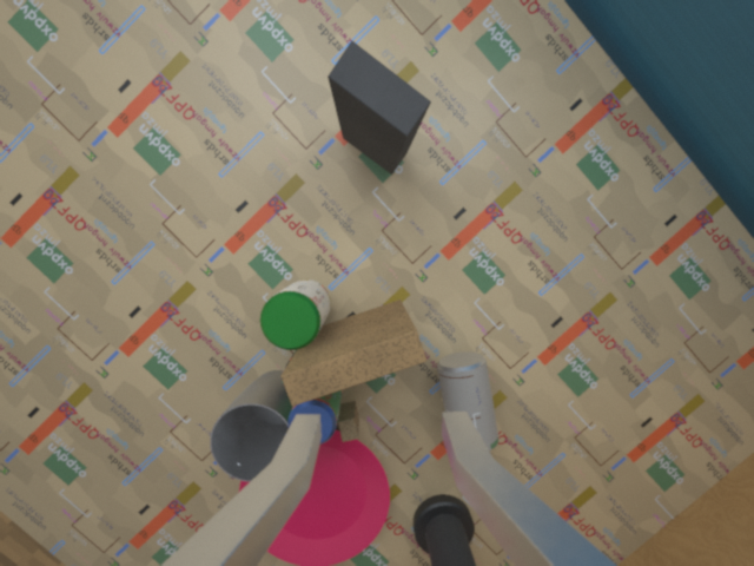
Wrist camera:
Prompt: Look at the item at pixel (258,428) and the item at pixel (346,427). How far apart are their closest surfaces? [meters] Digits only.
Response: 0.046

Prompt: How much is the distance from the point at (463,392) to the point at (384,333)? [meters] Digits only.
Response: 0.169

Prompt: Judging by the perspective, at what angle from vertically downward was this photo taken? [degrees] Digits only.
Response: 7

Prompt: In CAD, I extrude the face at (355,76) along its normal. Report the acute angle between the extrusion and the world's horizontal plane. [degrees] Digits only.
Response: 90

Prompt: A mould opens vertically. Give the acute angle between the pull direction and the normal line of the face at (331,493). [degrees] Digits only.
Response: 0

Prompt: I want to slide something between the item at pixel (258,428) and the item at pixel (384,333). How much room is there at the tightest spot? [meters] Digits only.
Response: 0.043

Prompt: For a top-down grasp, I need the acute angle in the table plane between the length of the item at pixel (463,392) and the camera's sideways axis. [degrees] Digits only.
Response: 79

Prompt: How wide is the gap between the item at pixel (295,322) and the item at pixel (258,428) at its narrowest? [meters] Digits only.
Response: 0.065

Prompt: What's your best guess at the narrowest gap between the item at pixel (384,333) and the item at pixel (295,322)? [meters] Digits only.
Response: 0.005

